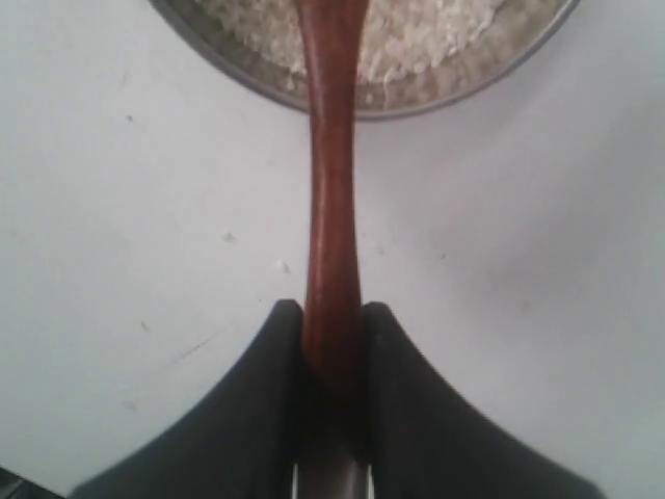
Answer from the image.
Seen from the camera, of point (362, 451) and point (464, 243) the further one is point (464, 243).
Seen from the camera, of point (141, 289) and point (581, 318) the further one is point (581, 318).
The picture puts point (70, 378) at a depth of 211 mm.
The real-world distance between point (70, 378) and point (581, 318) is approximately 240 mm.
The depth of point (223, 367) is 223 mm.
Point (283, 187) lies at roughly 211 mm from the camera.
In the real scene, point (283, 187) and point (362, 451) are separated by 128 mm, point to point.
